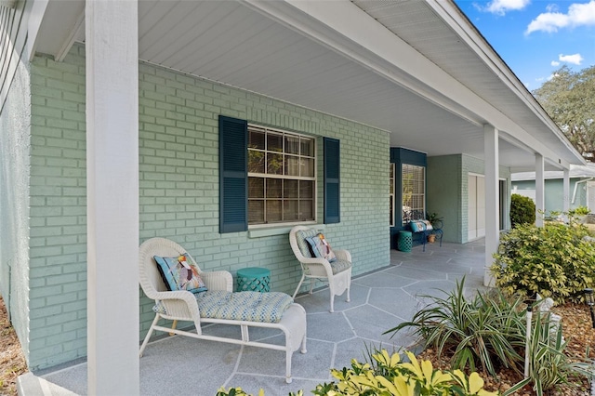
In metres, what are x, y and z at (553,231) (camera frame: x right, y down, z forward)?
(3.56, 0.46, 4.49)

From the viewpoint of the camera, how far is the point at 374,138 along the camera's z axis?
20.2 ft

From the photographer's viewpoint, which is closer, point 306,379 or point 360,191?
point 306,379

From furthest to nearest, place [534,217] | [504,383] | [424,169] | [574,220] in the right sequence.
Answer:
1. [534,217]
2. [424,169]
3. [574,220]
4. [504,383]

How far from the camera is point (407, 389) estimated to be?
2.93 ft

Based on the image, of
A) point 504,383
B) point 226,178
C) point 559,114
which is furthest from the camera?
point 559,114

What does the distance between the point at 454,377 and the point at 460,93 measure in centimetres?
364

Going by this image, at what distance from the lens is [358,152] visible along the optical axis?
19.0 feet

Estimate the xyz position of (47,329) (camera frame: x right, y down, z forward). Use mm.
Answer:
(-2024, 1067, 2619)

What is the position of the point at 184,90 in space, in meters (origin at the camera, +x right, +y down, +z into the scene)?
(-1.21, -1.15, 3.45)

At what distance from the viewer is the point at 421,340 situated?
8.75 ft

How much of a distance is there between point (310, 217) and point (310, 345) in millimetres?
2387

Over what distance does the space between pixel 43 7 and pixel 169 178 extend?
5.68 ft

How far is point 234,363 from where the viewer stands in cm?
269

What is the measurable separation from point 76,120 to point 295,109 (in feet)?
8.92

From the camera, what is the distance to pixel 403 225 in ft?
28.3

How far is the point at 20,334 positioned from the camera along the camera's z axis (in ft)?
9.68

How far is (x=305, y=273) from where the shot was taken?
4238mm

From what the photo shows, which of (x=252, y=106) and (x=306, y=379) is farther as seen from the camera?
(x=252, y=106)

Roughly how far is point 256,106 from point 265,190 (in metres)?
1.12

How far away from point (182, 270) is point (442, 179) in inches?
351

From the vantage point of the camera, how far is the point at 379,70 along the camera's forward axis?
2.79m

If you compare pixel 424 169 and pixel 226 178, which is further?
pixel 424 169
